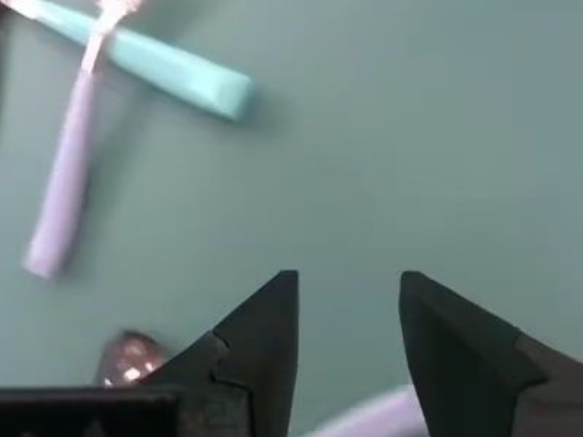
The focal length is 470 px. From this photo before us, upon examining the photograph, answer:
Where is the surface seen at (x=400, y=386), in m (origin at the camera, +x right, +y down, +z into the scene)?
(0.040, 0.062, 0.174)

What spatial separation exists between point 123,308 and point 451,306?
0.15 metres

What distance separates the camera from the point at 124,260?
201 millimetres

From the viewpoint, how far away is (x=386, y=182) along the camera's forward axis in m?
0.18

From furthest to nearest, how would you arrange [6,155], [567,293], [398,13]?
[6,155] → [398,13] → [567,293]

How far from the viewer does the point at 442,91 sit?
0.588 feet

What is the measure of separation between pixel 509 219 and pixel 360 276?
0.192ft

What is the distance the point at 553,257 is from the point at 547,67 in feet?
0.23

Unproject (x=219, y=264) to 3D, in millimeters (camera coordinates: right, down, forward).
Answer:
(-29, 18, 192)

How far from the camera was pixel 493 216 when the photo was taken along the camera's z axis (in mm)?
172

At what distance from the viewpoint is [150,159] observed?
0.20 metres

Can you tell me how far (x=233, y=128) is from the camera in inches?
7.72

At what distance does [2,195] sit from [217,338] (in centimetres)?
18.9

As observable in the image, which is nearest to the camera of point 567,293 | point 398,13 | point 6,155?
point 567,293

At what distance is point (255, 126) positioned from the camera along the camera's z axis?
0.19 metres

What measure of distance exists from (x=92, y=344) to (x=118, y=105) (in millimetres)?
103

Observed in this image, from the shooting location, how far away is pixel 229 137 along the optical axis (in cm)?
19.6

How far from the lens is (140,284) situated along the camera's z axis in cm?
19.9

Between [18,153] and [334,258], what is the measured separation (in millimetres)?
151

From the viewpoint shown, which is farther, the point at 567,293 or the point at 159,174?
the point at 159,174

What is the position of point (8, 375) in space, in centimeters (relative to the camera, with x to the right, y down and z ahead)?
(-12.2, 6.8, 20.8)

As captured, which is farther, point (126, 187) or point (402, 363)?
point (126, 187)
